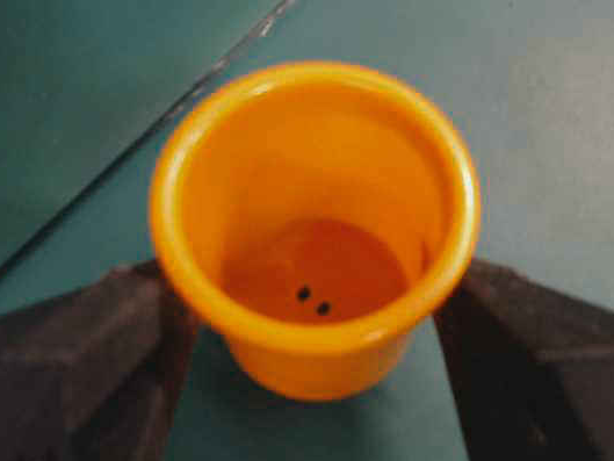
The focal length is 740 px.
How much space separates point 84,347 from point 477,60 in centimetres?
15.4

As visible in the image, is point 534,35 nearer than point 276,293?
No

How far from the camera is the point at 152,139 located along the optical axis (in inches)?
8.06

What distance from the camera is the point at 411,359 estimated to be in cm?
17.4

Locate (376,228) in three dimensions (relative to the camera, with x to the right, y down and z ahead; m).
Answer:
(0.014, 0.000, 0.152)

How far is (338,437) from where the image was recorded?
0.166 metres

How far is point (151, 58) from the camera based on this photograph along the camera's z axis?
21.7cm

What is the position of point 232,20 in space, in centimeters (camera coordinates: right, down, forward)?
(-2.2, -6.3, 22.2)

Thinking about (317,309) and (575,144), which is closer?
(317,309)

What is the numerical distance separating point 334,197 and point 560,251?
2.75 inches

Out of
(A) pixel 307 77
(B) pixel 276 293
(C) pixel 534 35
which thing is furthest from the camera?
(C) pixel 534 35

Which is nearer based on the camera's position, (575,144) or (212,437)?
(212,437)

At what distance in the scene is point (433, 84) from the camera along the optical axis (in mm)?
212

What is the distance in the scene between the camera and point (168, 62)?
216mm

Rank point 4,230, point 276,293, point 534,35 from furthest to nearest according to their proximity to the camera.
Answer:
point 534,35 → point 4,230 → point 276,293

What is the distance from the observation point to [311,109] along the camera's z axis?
127 millimetres

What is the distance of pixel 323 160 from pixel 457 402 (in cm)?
5.4

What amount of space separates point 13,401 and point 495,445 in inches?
3.01

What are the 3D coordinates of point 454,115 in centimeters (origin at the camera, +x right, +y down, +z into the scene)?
(4.1, -3.2, 20.6)

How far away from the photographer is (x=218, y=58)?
0.707 feet

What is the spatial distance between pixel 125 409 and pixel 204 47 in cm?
12.3

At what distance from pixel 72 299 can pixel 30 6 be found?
143 millimetres

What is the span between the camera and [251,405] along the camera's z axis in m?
0.170
